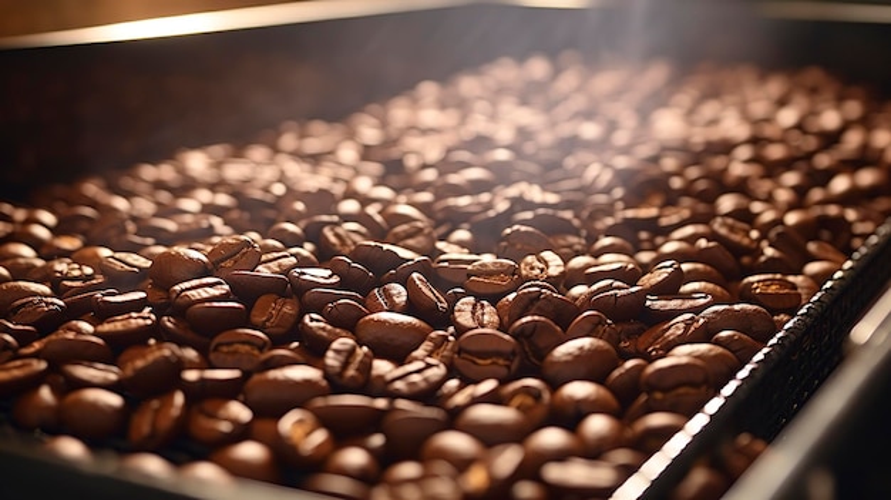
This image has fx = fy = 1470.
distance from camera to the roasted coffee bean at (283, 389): 0.202 m
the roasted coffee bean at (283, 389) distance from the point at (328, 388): 0.006 m
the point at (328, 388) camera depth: 0.205 m
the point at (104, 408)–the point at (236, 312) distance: 0.028 m
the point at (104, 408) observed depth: 0.199 m
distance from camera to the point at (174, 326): 0.220 m
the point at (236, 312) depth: 0.220 m
